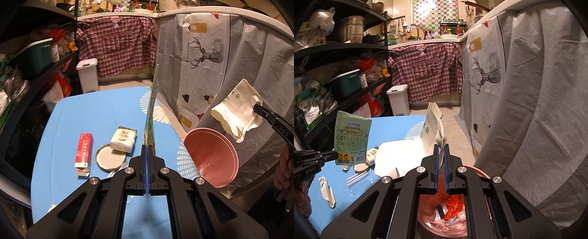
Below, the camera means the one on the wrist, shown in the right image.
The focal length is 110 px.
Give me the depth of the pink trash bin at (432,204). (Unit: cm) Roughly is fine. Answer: 40 centimeters
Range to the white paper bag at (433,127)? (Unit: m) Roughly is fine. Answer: 0.15 meters
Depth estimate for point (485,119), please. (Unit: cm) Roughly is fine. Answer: 51 centimeters
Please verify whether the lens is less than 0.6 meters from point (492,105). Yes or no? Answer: yes
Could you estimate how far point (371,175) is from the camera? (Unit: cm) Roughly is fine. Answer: 28 centimeters
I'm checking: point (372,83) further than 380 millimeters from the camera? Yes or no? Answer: yes
